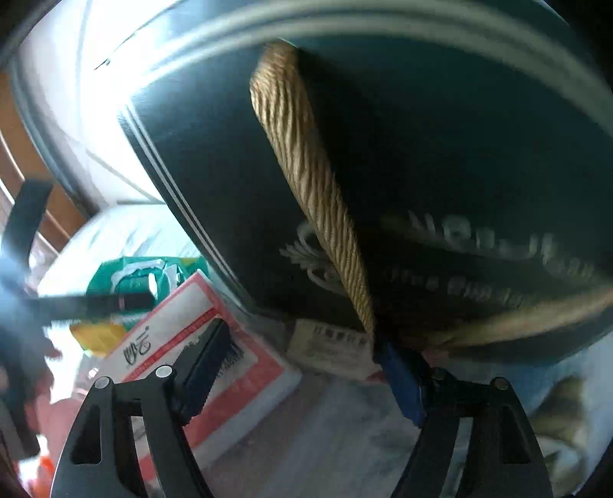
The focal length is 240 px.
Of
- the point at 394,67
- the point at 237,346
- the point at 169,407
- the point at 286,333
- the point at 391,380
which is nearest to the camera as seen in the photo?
the point at 394,67

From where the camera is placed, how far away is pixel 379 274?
0.08 metres

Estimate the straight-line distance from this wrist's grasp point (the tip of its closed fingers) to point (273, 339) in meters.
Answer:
0.02

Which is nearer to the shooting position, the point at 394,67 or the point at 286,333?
the point at 394,67

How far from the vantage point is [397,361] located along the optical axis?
7.9 cm

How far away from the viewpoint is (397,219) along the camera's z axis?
6.3cm

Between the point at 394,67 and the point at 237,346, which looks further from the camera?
the point at 237,346

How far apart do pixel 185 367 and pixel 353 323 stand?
8.1 centimetres

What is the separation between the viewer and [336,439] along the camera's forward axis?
88 mm

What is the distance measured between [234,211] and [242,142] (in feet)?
0.10

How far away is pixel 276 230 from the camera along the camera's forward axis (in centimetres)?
8.3

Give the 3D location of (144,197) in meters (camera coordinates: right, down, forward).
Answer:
(-0.203, -0.082, 0.249)

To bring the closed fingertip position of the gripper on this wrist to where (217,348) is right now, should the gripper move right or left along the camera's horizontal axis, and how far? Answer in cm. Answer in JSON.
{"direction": "left", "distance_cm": 3.6}

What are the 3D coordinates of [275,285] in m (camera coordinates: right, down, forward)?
(-0.013, 0.012, 0.112)

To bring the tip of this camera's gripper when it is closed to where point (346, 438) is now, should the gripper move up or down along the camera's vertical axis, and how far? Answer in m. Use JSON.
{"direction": "down", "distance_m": 0.048}

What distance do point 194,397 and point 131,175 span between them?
0.39 meters

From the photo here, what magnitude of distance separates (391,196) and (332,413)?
99 millimetres

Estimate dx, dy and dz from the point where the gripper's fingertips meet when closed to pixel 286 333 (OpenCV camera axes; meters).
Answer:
(-0.010, 0.005, 0.000)

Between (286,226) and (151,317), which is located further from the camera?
(151,317)

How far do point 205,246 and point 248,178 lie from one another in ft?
0.17

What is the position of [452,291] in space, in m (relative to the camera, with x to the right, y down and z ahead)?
(0.058, 0.012, 0.077)

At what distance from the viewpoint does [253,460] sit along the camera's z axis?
85 millimetres

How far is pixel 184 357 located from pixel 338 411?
0.07m

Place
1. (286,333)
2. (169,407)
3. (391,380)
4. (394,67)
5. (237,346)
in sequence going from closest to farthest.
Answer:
(394,67)
(169,407)
(391,380)
(237,346)
(286,333)

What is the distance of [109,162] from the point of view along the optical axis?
1.063 feet

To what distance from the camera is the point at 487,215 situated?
50 millimetres

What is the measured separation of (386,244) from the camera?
0.236 feet
